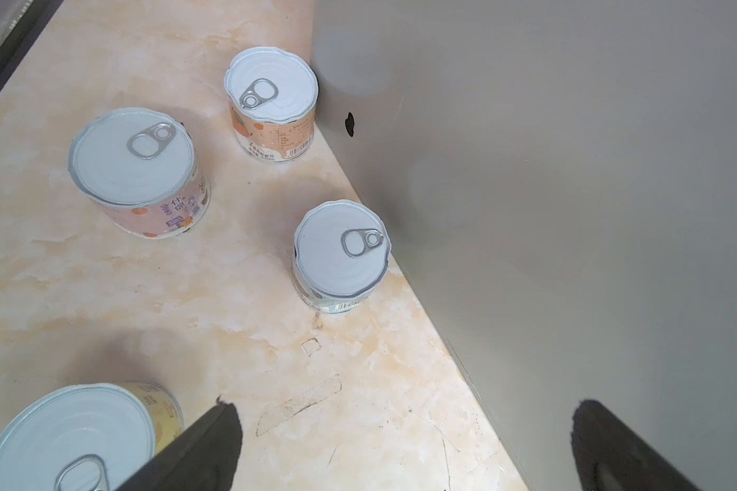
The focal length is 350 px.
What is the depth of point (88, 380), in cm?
24.5
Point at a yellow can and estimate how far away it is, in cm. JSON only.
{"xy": [163, 402], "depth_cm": 23.3}
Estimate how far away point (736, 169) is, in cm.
10.3
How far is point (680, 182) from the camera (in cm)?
11.6
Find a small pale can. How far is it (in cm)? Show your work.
Position in the image: (272, 89)
Opposite edges: (231, 104), (314, 104)
Apparent span = 314 - 231 = 83 px
Actual span ≈ 6.6 cm
Distance = focal length * actual span / apparent span = 350 * 6.6 / 83 = 27.8 cm
